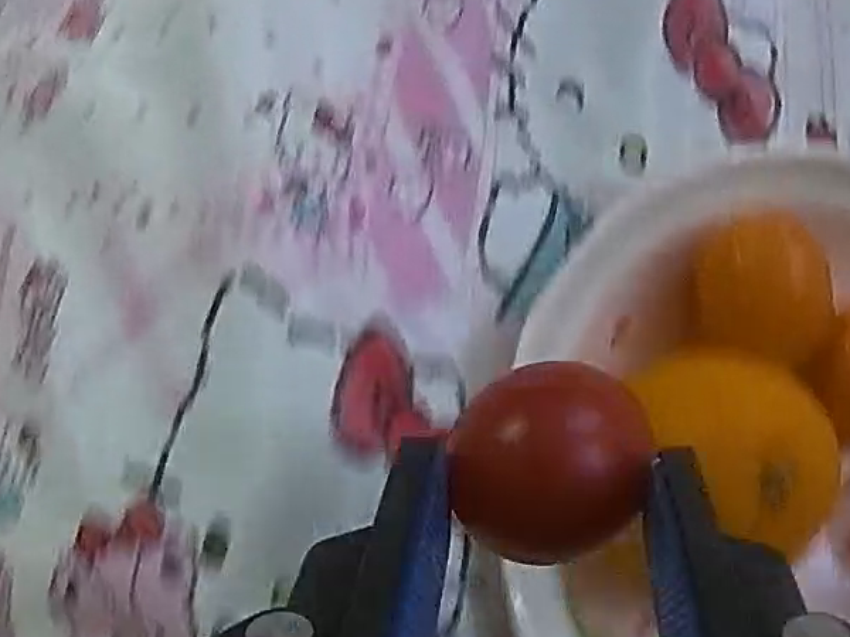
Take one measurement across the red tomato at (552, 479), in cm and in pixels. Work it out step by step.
Actual size ≈ 3.0 cm
Edge pixels: (543, 362), (559, 563)
Size in the image = sqrt((559 - 543)^2 + (563 - 362)^2) = 202 px
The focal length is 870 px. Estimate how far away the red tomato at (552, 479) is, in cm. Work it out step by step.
Depth = focal length * actual size / size in the image = 870 * 3.0 / 202 = 12.9 cm
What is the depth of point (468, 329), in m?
0.216
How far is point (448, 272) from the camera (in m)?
0.217
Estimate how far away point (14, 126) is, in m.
0.200
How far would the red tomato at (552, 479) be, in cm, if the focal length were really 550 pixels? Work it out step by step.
Depth = focal length * actual size / size in the image = 550 * 3.0 / 202 = 8.2 cm
